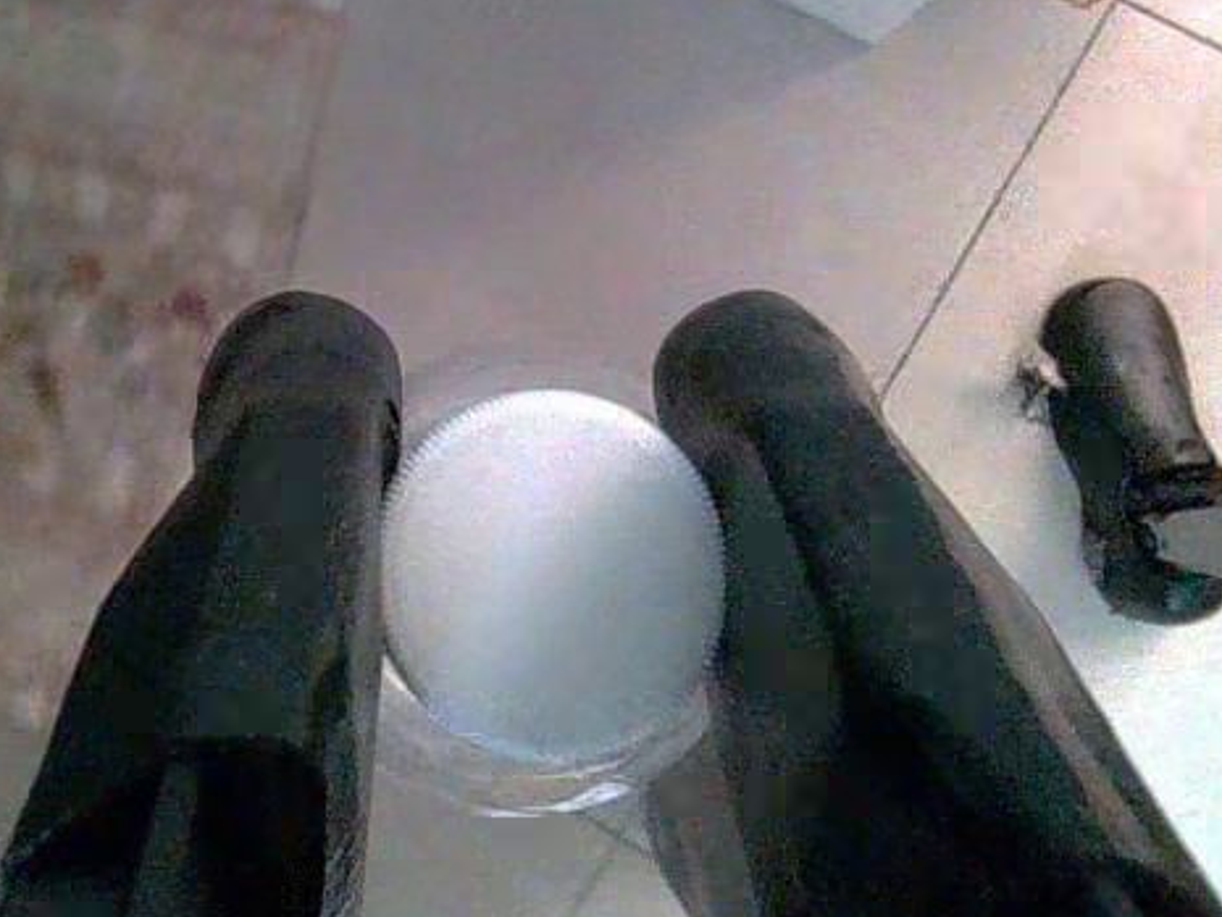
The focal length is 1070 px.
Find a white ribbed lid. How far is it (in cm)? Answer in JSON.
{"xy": [550, 529], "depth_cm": 8.2}
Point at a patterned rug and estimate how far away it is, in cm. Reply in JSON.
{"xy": [24, 56], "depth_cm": 67.2}
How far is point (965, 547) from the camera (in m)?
0.067
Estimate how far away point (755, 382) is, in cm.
8.5
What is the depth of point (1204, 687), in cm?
60.8
